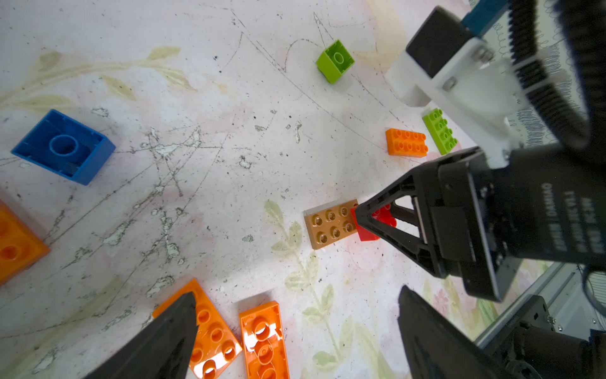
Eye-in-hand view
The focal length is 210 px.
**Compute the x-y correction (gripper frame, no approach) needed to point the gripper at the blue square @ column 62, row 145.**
left 15.0 cm, up 4.8 cm

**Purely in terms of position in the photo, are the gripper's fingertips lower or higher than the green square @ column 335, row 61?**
lower

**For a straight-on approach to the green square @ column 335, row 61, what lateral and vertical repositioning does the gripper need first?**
right 4.2 cm, up 9.6 cm

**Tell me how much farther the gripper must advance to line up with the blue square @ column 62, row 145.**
6.8 cm

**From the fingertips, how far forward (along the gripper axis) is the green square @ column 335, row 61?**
21.3 cm

